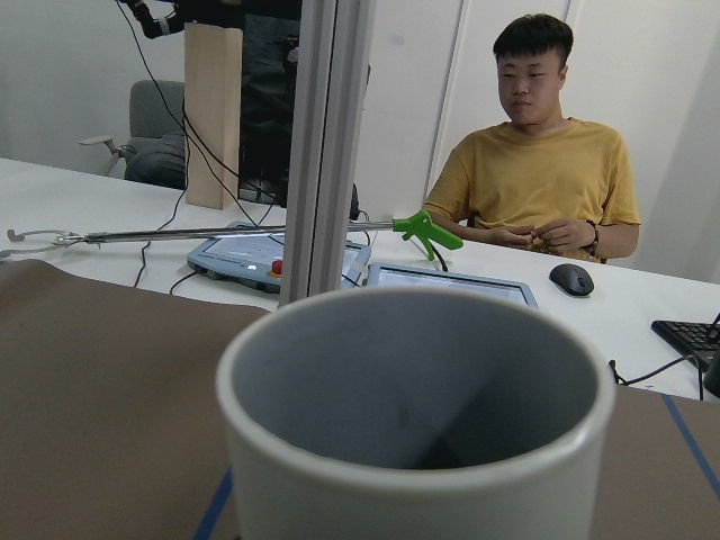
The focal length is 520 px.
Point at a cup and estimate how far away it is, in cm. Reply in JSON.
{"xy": [398, 413], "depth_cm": 15.5}
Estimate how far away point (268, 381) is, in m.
0.135
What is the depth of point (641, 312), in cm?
101.3
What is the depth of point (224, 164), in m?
1.203
